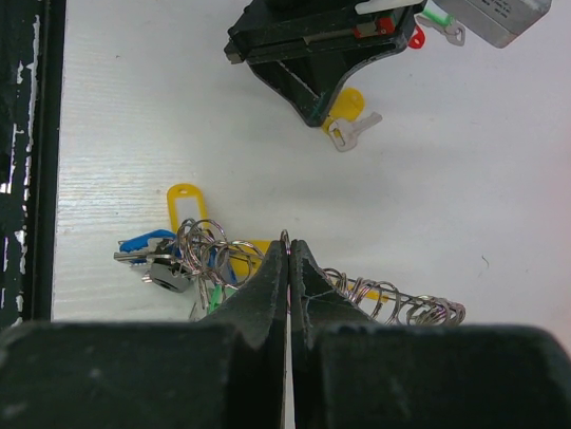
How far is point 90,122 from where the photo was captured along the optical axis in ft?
0.862

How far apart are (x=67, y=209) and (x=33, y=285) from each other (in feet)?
0.151

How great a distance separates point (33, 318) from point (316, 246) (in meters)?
0.173

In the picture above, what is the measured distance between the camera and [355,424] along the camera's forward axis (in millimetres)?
29

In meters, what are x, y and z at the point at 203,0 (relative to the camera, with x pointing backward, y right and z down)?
(-0.307, -0.062, -0.162)

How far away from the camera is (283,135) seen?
299 millimetres

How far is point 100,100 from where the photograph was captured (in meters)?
0.268

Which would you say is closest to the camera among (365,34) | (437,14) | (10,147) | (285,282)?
(285,282)

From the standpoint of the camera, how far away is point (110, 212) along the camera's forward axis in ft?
0.831

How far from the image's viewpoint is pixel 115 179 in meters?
0.259

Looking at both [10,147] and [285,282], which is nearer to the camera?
[285,282]

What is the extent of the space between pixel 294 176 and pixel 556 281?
0.789ft

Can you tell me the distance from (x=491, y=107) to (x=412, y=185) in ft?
0.407

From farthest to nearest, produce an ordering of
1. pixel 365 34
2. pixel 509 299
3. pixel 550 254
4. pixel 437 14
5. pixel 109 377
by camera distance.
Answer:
pixel 437 14 → pixel 550 254 → pixel 509 299 → pixel 365 34 → pixel 109 377

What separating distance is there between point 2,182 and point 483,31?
26.5cm

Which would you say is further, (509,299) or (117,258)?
(509,299)

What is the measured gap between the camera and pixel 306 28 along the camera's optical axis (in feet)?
0.635

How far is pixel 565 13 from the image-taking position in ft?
1.418

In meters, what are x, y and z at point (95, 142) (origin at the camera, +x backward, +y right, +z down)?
(-0.261, -0.120, -0.046)

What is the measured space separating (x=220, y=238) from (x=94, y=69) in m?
0.140

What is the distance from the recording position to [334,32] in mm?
191

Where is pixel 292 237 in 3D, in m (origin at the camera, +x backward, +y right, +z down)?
(-0.283, 0.005, 0.015)

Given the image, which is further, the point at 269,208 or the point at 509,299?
the point at 509,299
